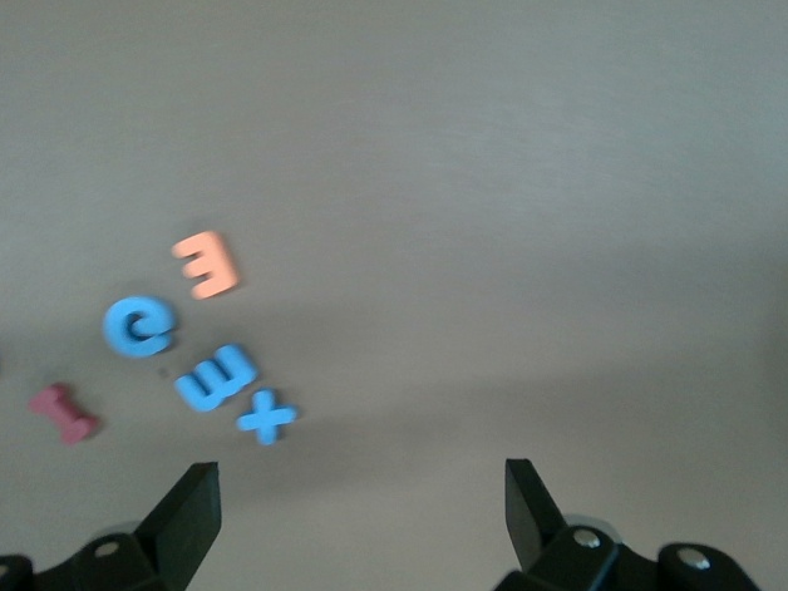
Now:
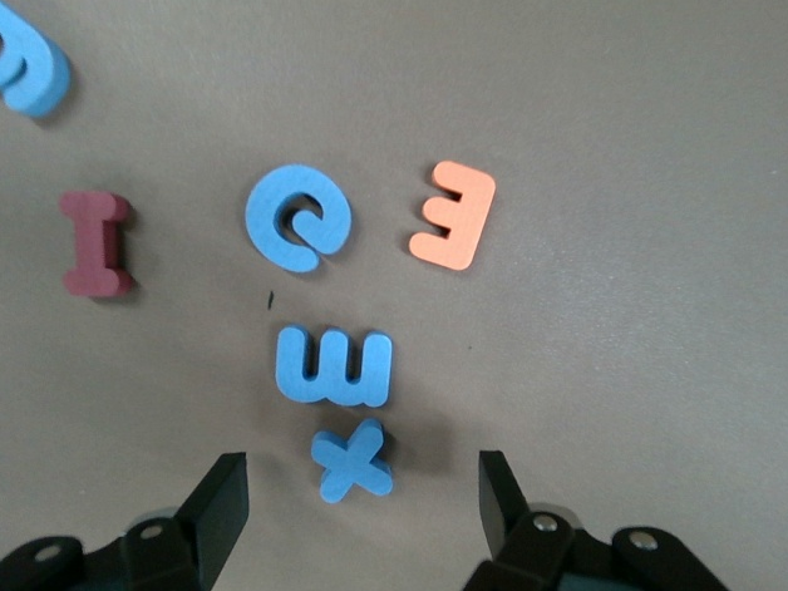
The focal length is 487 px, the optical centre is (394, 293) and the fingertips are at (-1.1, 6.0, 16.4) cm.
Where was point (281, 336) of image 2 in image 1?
[176, 386]
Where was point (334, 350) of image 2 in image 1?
[208, 371]
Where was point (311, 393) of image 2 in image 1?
[216, 400]
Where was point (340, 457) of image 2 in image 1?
[256, 418]
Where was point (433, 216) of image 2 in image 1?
[195, 273]
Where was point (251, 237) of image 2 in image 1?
[124, 353]
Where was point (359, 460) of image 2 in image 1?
[267, 412]
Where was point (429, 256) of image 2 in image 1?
[213, 291]
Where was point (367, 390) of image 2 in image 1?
[240, 377]
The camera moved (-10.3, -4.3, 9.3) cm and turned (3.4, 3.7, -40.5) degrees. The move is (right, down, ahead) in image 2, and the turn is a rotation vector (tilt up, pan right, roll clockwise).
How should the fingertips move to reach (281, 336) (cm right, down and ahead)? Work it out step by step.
Same point in image 1: (176, 386)
Lens distortion: small
With the camera's turn undone = (176, 386) rotated by (-3.4, -3.7, 40.5) degrees = (120, 236)
Disparity in x = 120 - 281 = -161 px
Pixels from centre = 120 - 394 = -274 px
Depth = (focal length · move right - pixels from centre · move ahead) / disparity = (487 · (-10.3) - (-274) · 9.3) / (-161) = (-5016.1 - (-2548.2)) / (-161) = -2467.9 / (-161) = 15.3 cm
Right of the camera = (x - centre x) · depth / focal length = (281 - 394) · 15.3 / 487 = -3.6 cm
Down from the camera = (y - centre y) · depth / focal length = (336 - 293) · 15.3 / 487 = 1.4 cm
Offset = (right, down, depth) - fingertips = (-3.6, 1.4, 15.3) - (-1.1, 6.0, 16.4) = (-2.5, -4.6, -1.1) cm
Between the fingers? no
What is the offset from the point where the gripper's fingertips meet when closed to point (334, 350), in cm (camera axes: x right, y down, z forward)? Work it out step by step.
Same point in image 1: (208, 371)
Lens distortion: small
With the camera's turn undone = (208, 371) rotated by (-3.4, -3.7, 40.5) degrees = (156, 246)
Disparity in x = 156 - 334 = -178 px
Pixels from centre = 156 - 394 = -238 px
Depth = (focal length · move right - pixels from centre · move ahead) / disparity = (487 · (-10.3) - (-238) · 9.3) / (-178) = (-5016.1 - (-2213.4)) / (-178) = -2802.7 / (-178) = 15.7 cm
Right of the camera = (x - centre x) · depth / focal length = (334 - 394) · 15.7 / 487 = -1.9 cm
Down from the camera = (y - centre y) · depth / focal length = (350 - 293) · 15.7 / 487 = 1.8 cm
Offset = (right, down, depth) - fingertips = (-1.9, 1.8, 15.7) - (-1.1, 6.0, 16.4) = (-0.8, -4.2, -0.7) cm
Between the fingers? no
